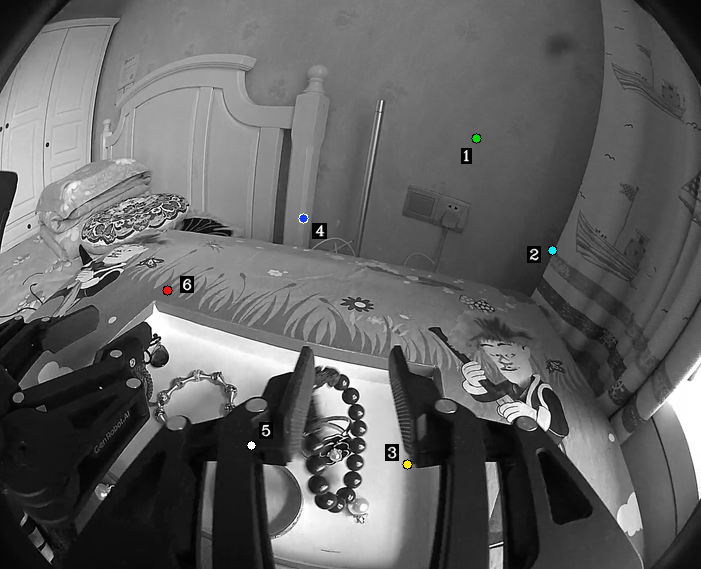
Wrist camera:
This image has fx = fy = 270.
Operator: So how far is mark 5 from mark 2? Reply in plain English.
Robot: Going straight from mark 5 to mark 2 covers 85.3 cm.
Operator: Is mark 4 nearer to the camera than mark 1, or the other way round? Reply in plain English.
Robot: Comparing how far mark 1 and mark 4 are from the camera, the nearer is mark 1.
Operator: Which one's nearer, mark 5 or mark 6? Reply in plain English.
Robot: Weighing mark 5 against mark 6 for camera distance, the nearer is mark 5.
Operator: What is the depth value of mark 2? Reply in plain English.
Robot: From the lens, mark 2 is about 63.0 cm away.
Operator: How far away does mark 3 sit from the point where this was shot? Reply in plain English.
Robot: The camera sees mark 3 at a depth of 17.0 cm.
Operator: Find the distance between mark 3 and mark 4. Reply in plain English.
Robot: The straight-line distance between mark 3 and mark 4 is 71.6 cm.
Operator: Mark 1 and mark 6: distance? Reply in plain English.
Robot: Straight-line distance, mark 1 to mark 6: 75.7 cm.
